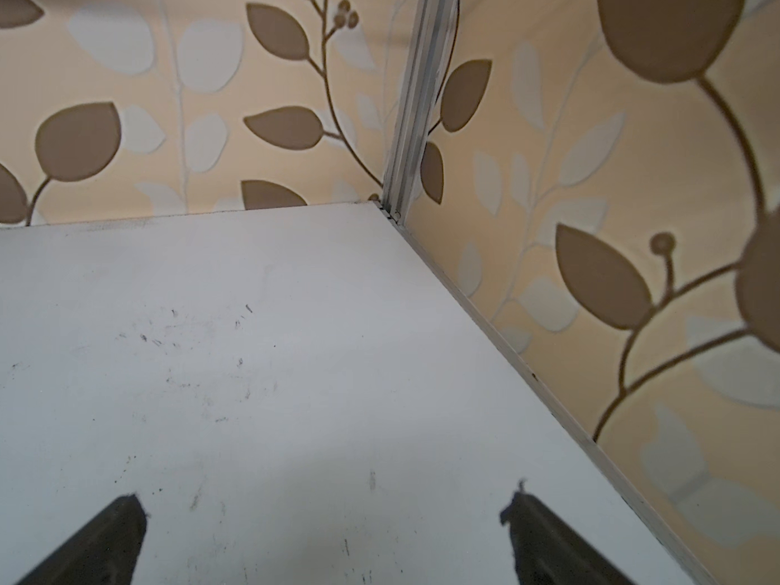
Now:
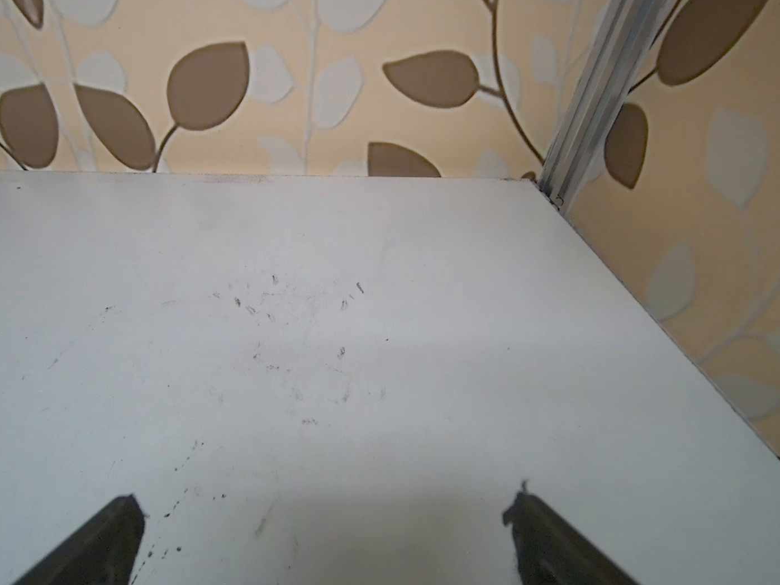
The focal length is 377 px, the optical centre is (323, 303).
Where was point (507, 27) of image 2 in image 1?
[336, 88]
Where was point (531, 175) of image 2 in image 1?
[374, 196]
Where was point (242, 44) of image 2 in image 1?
[111, 104]
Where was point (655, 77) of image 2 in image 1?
[440, 125]
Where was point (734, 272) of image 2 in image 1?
[498, 258]
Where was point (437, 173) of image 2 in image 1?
[302, 201]
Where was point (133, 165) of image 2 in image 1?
[4, 220]
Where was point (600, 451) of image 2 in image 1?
[422, 392]
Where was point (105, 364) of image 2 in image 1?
[26, 414]
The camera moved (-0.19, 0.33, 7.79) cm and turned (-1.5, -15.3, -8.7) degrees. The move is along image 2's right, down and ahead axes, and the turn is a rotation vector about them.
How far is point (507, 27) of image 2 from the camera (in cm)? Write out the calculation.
In image 1: (336, 88)
Lens distortion: small, but non-square pixels can throw off triangulation
Depth: about 39.3 cm
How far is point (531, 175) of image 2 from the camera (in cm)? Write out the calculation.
In image 1: (374, 196)
Lens distortion: small, but non-square pixels can throw off triangulation
Depth: about 49.3 cm
